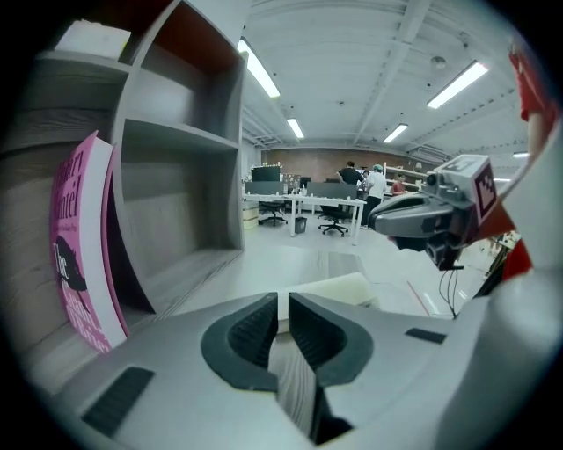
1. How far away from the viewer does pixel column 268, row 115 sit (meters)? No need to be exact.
2.78 m, roughly.
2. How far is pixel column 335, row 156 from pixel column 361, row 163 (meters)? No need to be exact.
I'd say 0.89 m.
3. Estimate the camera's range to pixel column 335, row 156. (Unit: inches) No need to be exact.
Pixel column 335, row 156 sits about 153 in away.
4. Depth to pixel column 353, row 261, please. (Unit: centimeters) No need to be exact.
Its depth is about 30 cm.
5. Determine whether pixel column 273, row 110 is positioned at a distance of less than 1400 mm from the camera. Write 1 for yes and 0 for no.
0
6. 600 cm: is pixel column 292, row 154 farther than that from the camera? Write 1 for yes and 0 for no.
0
